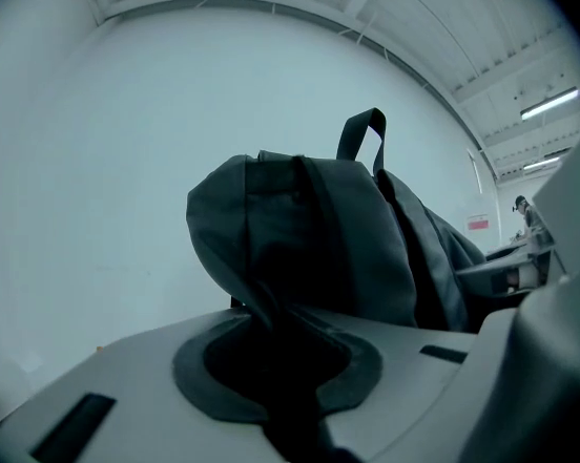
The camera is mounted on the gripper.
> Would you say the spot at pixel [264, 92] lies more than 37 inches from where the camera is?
nope
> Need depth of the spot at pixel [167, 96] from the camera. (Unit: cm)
The depth of the spot at pixel [167, 96] is 35.5 centimeters.
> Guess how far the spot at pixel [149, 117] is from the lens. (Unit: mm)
Looking through the camera, the spot at pixel [149, 117] is about 335 millimeters away.
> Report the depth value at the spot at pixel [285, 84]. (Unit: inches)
In camera coordinates, the spot at pixel [285, 84] has a depth of 20.2 inches.
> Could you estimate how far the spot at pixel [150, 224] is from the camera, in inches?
The spot at pixel [150, 224] appears at a camera distance of 13.2 inches.
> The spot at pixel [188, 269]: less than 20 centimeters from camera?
nope
